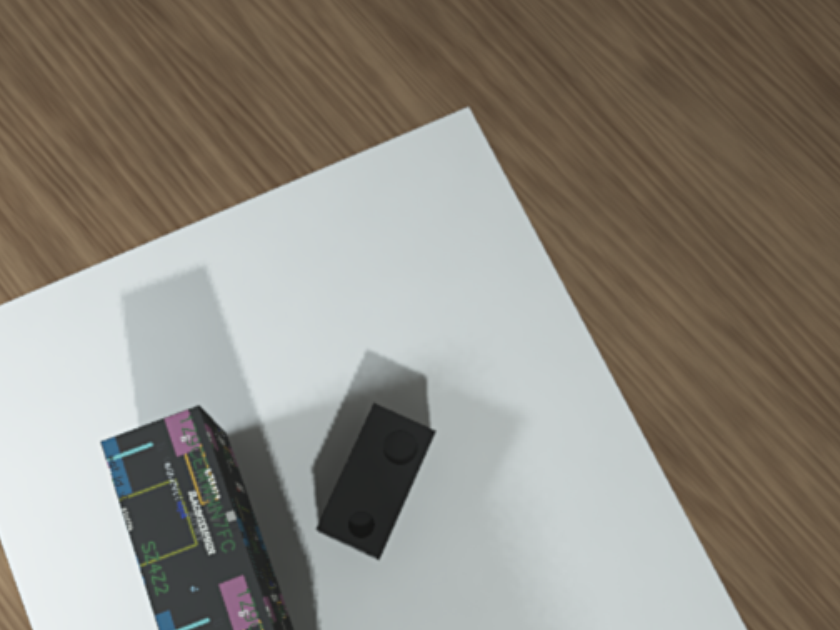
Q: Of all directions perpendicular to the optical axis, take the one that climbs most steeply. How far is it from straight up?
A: roughly 74°
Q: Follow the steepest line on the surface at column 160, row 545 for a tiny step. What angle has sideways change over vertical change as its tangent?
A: roughly 90°
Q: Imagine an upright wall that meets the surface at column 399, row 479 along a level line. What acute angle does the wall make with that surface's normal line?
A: roughly 0°
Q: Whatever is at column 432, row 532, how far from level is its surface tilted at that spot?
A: roughly 0°
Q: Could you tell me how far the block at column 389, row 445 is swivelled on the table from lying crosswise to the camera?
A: roughly 66°
